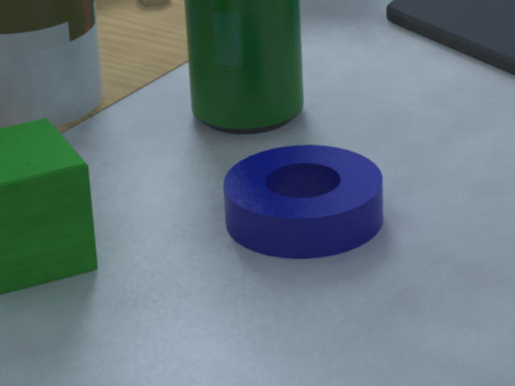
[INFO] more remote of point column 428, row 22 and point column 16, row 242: point column 428, row 22
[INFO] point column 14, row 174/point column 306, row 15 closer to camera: point column 14, row 174
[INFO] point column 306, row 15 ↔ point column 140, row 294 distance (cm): 29.1
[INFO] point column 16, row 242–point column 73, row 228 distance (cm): 2.4
